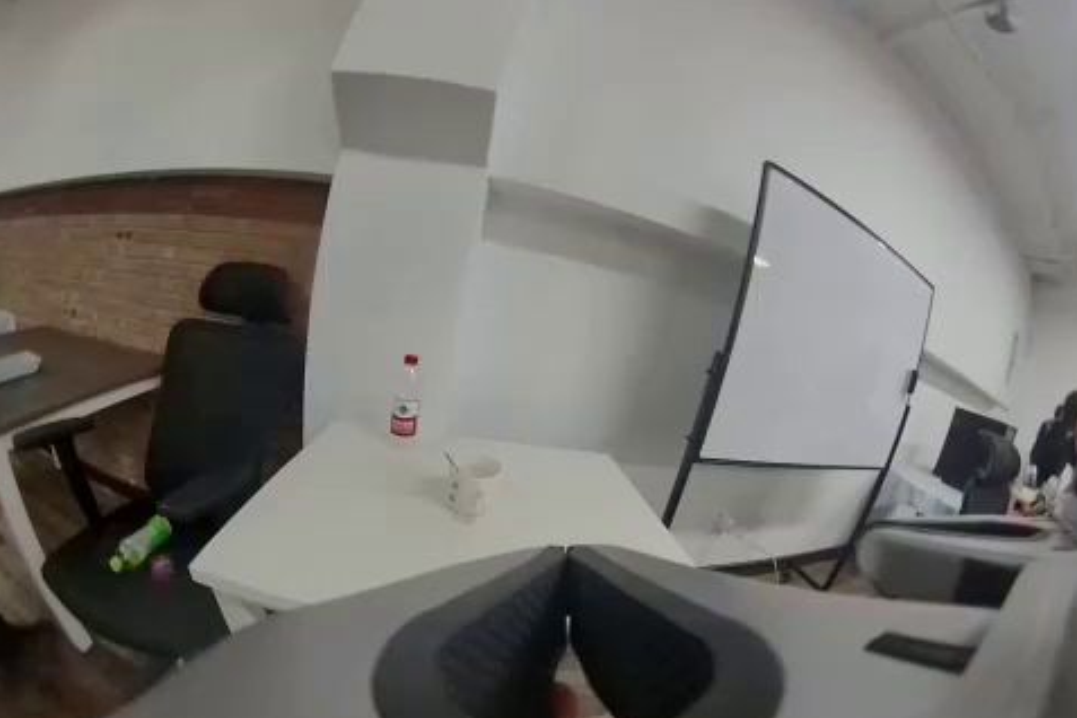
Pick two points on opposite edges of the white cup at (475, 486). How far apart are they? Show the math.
Real span ≈ 11.3 cm
Edges: (475, 459), (475, 518)
Span in the image = 518 − 459 = 59 px
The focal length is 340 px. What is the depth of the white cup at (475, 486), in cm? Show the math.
Depth = focal length × real span / span in the image = 340 × 11.3 / 59 = 65.1 cm
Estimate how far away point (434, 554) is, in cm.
49.8
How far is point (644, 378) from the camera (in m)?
1.176
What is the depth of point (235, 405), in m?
0.826
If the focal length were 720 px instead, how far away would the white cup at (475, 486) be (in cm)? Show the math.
Depth = focal length × real span / span in the image = 720 × 11.3 / 59 = 137.9 cm
